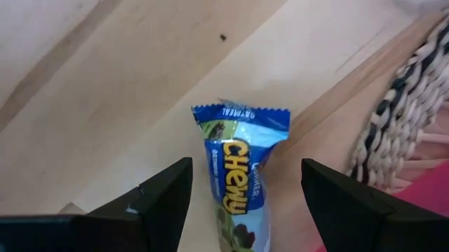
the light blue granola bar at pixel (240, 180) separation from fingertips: 0.02 m
